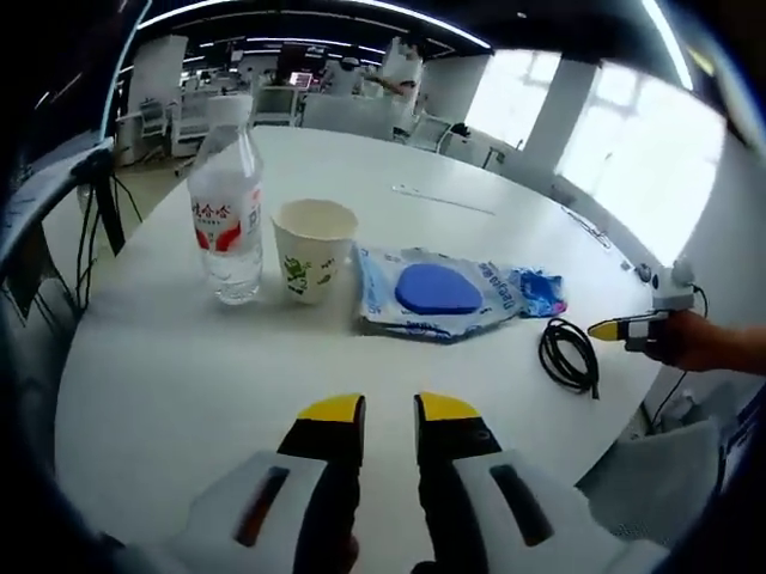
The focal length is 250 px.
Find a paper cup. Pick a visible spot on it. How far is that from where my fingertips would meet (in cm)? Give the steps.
Where the fingertips would meet: at (385, 382), depth ~ 12.4 cm
Paper cup: at (311, 248), depth ~ 18.3 cm
Ahead = object depth - fingertip depth = 18.3 - 12.4 = 5.9 cm
Right of the fingertips ~ -5.7 cm
Down from the fingertips ~ -7.8 cm
Straight-line distance = sqrt(ahead**2 + right**2 + down**2) = sqrt(5.9**2 + (-5.7)**2 + (-7.8)**2) = 11.3 cm
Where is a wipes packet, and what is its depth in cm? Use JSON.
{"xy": [425, 289], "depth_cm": 27.8}
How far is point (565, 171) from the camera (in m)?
2.30
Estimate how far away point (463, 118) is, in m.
3.96
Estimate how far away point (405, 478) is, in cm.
14.0
